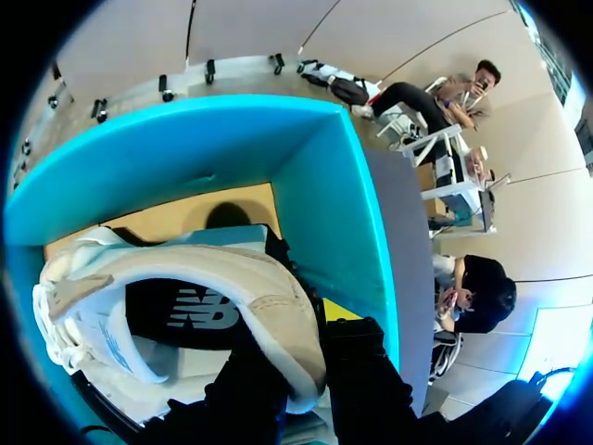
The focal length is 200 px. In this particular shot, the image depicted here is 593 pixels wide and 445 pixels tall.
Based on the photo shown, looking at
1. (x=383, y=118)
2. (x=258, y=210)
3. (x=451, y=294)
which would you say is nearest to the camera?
(x=258, y=210)

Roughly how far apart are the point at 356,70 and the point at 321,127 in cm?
181.8

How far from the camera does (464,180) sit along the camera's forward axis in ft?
2.376

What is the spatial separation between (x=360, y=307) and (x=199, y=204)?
174 millimetres

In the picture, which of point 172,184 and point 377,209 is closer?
point 377,209

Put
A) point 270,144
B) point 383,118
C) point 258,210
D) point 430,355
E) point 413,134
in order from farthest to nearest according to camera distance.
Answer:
1. point 413,134
2. point 383,118
3. point 430,355
4. point 258,210
5. point 270,144

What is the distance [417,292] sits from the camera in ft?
1.102

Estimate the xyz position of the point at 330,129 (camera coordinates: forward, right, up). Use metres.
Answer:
(0.103, 0.012, 0.058)

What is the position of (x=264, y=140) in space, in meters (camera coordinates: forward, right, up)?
(0.110, -0.028, 0.054)

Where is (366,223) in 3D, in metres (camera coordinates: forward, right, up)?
(0.099, 0.030, 0.002)

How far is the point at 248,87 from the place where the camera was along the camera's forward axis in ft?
3.247

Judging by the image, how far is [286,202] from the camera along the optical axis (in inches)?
7.10

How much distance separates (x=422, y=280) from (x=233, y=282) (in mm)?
394

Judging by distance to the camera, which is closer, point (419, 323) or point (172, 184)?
point (172, 184)

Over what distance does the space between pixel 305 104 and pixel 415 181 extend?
358 millimetres

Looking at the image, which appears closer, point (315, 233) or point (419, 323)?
point (315, 233)

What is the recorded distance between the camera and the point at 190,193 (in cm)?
16.1

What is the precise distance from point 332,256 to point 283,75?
1534mm

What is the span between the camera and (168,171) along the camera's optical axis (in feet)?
0.335

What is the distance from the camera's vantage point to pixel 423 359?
34.9 centimetres

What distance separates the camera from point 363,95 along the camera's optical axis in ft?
4.403

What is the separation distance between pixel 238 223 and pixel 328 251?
0.349ft

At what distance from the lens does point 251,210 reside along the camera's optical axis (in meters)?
0.201
